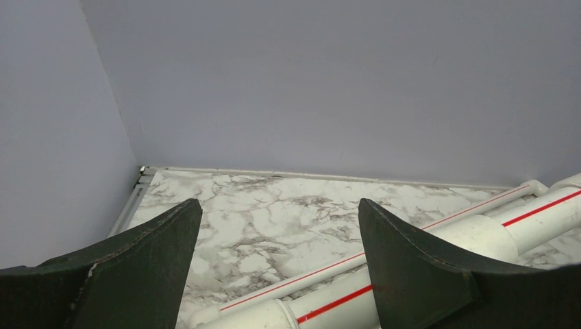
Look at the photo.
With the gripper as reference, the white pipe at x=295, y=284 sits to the right.
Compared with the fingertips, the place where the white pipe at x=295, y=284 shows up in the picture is lower.
